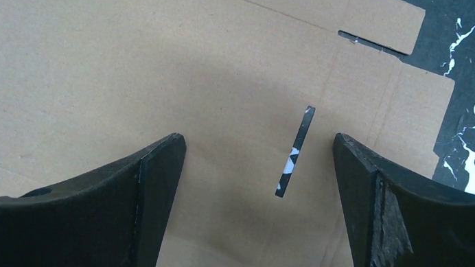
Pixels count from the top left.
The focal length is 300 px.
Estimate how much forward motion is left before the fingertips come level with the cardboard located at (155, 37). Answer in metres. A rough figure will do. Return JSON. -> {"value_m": 0.05}
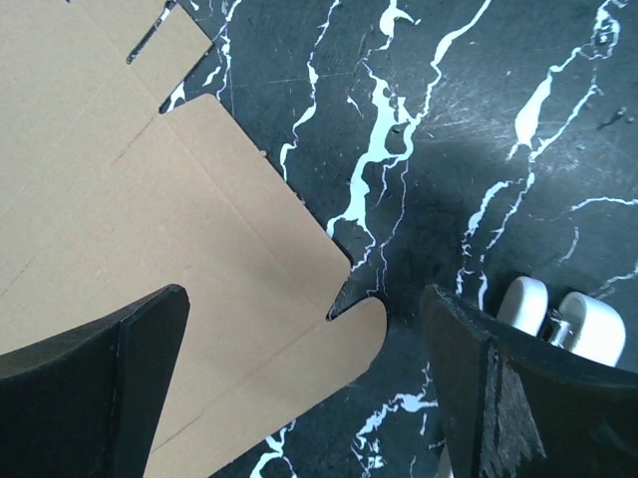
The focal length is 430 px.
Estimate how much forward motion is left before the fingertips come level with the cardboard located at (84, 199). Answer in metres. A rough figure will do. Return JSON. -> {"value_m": 0.09}
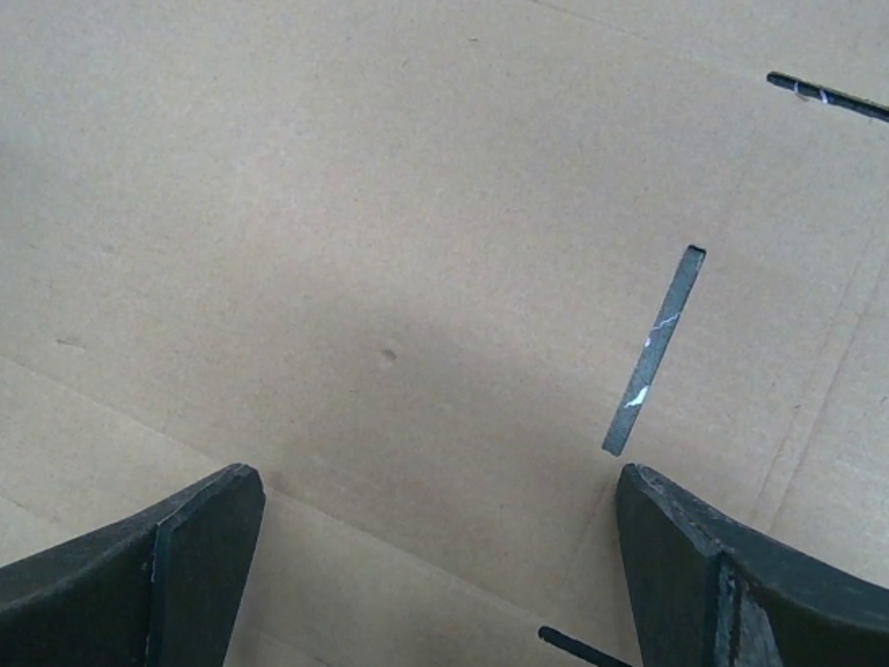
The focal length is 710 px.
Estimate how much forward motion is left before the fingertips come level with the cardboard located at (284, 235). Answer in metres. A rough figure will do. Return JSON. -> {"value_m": 0.06}
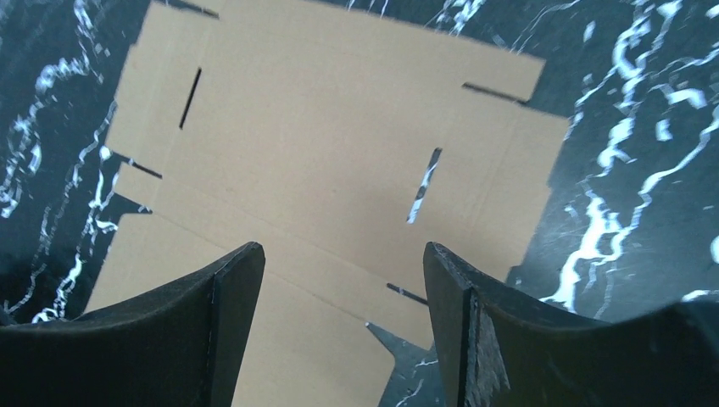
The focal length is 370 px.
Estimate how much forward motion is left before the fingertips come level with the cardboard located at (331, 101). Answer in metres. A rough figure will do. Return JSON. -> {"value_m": 0.14}
